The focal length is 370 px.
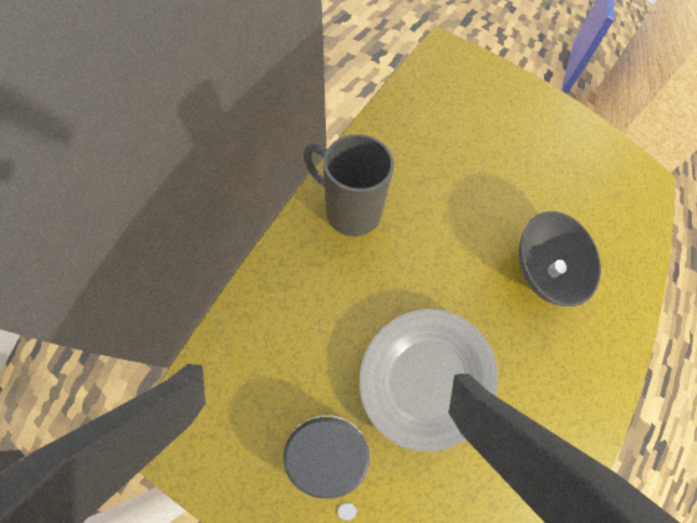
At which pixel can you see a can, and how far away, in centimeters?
(326, 457), 32.0 centimeters

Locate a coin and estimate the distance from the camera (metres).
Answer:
(346,511), 0.330 metres

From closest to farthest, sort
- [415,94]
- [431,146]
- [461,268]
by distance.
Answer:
[461,268] < [431,146] < [415,94]

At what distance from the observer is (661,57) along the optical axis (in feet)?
2.802

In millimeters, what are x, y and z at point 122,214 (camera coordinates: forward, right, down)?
(523, -366, -78)

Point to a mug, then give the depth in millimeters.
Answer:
(352,171), 420 millimeters

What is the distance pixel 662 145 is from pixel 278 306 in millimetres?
1428

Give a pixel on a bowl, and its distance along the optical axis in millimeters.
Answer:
(553, 245), 436 millimeters

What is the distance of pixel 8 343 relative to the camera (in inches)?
39.13

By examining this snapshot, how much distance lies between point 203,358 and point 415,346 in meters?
0.234

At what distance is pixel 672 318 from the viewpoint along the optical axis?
117.8 centimetres

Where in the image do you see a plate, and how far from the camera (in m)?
(422, 376), 0.380 m

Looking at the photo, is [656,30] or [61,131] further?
[656,30]

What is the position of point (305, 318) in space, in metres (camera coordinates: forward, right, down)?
(0.401, -0.047, 0.062)

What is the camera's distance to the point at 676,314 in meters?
1.185

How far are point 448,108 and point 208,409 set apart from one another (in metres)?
0.516

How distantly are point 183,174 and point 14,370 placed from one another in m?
1.240

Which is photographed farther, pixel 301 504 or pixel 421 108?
pixel 421 108

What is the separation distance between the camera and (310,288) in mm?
413

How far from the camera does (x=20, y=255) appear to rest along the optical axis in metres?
0.357

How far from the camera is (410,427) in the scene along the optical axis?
0.355 meters

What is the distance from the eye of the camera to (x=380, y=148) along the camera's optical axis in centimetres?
36.4
